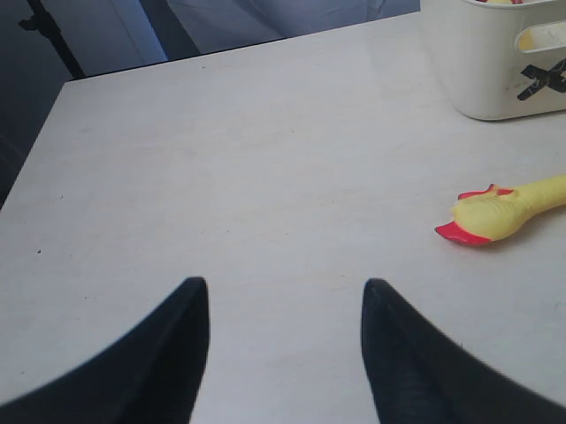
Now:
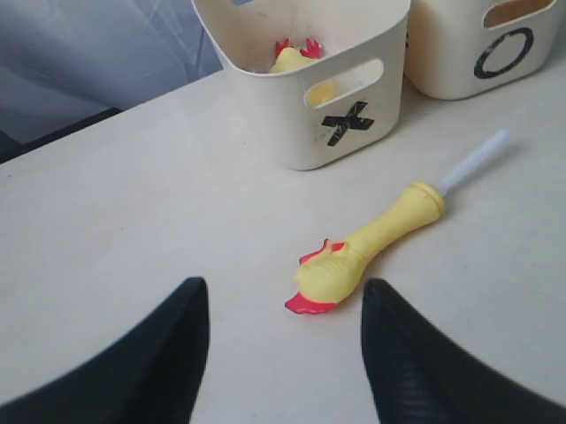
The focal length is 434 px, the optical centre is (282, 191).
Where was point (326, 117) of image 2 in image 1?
[529, 67]
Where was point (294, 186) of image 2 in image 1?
[466, 132]
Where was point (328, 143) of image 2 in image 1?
[518, 96]
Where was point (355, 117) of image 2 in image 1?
[559, 74]
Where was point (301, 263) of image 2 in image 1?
[459, 199]
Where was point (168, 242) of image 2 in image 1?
[331, 152]
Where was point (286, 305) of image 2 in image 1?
[436, 229]
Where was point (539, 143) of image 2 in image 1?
out of view
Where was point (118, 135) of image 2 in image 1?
[302, 54]
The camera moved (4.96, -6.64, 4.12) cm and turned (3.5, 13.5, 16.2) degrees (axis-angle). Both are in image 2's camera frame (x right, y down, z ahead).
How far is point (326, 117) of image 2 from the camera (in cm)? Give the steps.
Match in image 1: (529, 67)
Lens distortion: small
With the camera's turn undone = (529, 67) rotated by (-3.5, -13.5, -16.2) degrees = (371, 61)
Parallax in y = 61 − 117 = -56 px
Pixels from centre = 61 − 191 = -130 px
Depth = (focal length × move down − pixels from centre × move ahead) / parallax = (434 × (-6.64) − (-130) × 4.12) / (-56) = (-2881.76 − (-535.6)) / (-56) = -2346.16 / (-56) = 41.9 cm
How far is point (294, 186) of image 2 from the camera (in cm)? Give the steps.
Match in image 1: (466, 132)
Lens distortion: small
With the camera's turn undone = (466, 132) rotated by (-3.5, -13.5, -16.2) degrees = (337, 130)
Parallax in y = 130 − 186 = -56 px
Pixels from centre = 130 − 191 = -61 px
Depth = (focal length × move down − pixels from centre × move ahead) / parallax = (434 × (-6.64) − (-61) × 4.12) / (-56) = (-2881.76 − (-251.32)) / (-56) = -2630.44 / (-56) = 47.0 cm
